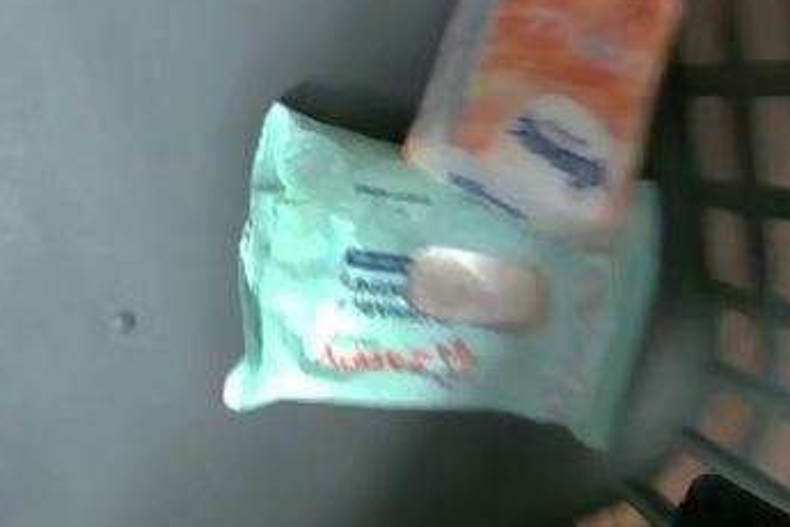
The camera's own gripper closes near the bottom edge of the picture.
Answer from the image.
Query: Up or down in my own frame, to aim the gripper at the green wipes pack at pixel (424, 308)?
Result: Down
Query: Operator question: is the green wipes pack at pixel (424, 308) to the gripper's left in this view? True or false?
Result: False
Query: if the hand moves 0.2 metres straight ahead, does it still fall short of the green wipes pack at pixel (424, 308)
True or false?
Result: False
